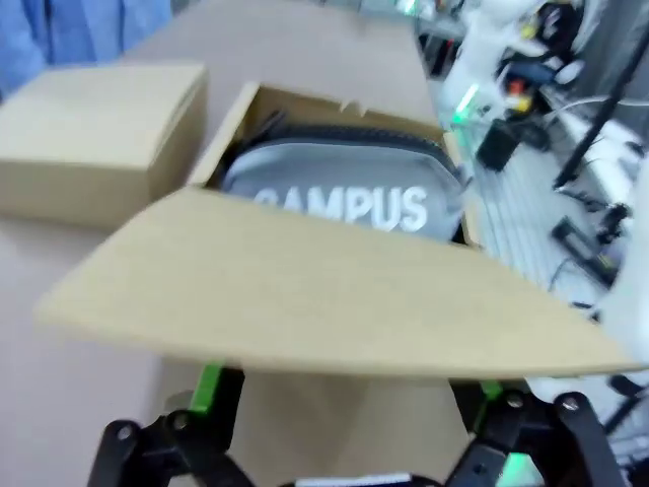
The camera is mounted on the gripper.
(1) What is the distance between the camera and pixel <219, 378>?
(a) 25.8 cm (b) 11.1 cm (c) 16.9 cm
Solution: b
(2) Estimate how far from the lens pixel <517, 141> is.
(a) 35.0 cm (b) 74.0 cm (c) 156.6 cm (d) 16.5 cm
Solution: b
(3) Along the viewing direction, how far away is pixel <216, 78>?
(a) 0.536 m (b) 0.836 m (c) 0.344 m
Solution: a
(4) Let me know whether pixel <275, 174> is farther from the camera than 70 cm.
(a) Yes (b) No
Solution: b
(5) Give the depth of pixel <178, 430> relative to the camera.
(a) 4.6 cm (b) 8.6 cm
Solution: b
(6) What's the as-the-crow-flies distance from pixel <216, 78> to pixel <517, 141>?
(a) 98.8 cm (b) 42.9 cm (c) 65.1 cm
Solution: c
